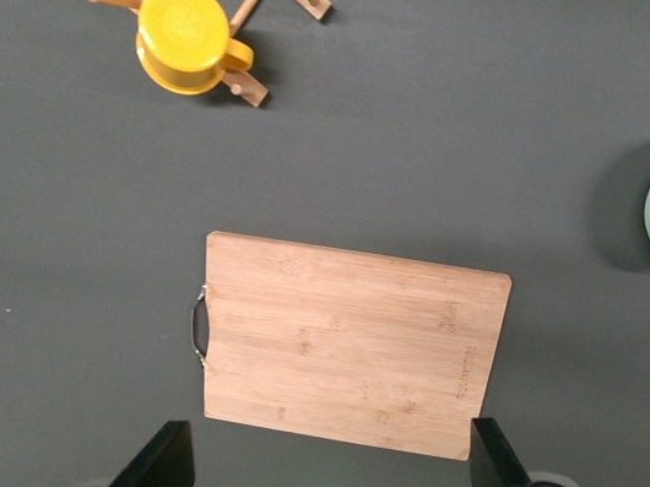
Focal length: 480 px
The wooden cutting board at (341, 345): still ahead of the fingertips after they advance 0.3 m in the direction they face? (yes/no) yes
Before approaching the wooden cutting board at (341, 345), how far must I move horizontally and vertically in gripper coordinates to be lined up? 0.015 m left / 0.056 m down
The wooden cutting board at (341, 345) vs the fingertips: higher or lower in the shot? higher
